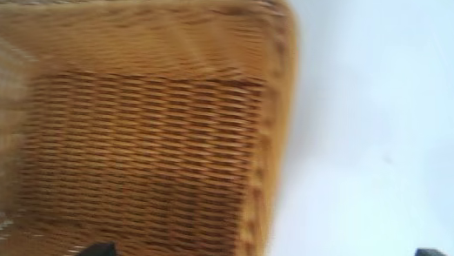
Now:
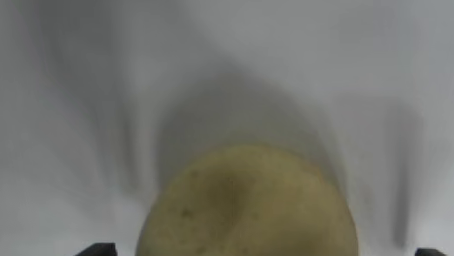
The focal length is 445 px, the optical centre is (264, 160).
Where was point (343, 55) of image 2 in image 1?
out of view
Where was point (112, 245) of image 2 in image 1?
on the gripper
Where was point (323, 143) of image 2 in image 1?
out of view
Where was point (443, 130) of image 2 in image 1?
out of view
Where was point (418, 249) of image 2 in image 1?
on the gripper
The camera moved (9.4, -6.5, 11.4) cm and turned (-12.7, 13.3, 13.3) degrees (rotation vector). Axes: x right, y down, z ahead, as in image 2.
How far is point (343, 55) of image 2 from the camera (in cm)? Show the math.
In image 1: out of view, so can't triangulate
Estimated depth ≈ 12.5 cm
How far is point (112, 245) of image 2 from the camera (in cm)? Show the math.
In image 1: it moves with the camera, so can't triangulate
Estimated depth ≈ 11.6 cm
